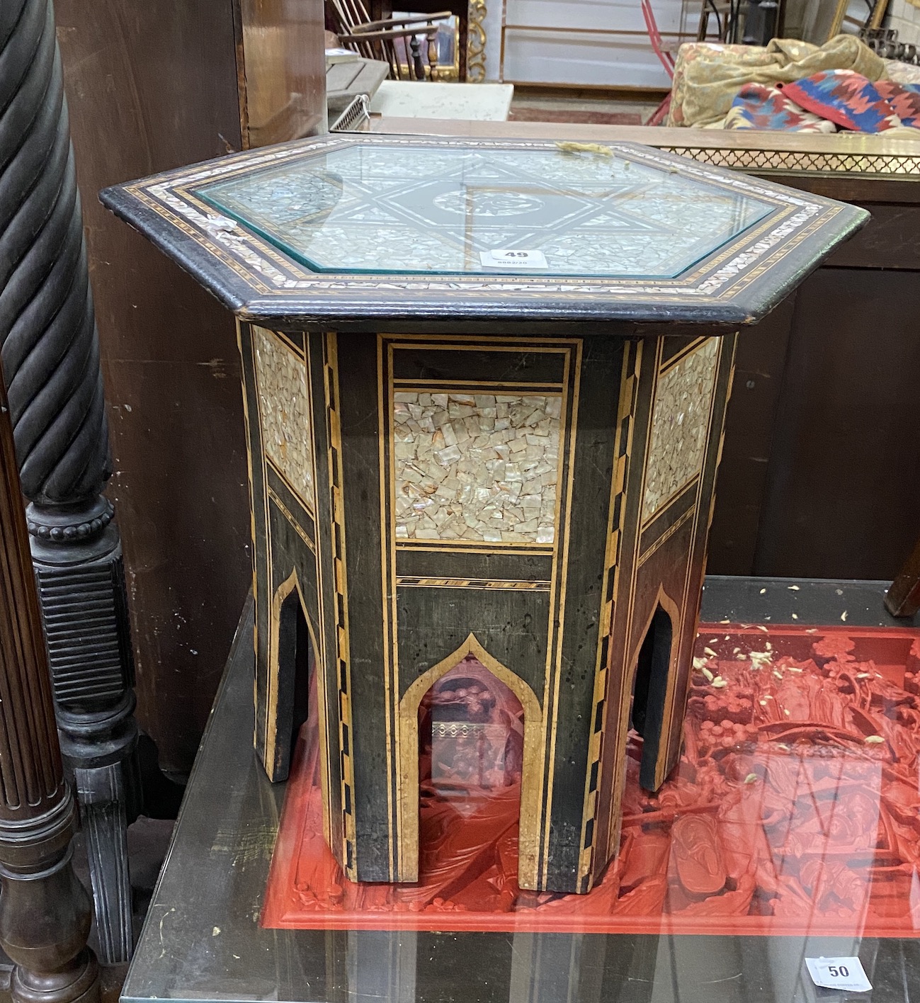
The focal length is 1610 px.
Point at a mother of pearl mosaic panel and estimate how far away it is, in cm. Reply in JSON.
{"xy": [680, 424], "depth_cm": 98.1}
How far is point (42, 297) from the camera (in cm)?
101.5
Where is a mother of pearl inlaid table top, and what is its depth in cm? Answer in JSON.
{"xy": [469, 212], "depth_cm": 98.7}
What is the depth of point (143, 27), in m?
1.123
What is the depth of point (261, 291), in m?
0.828
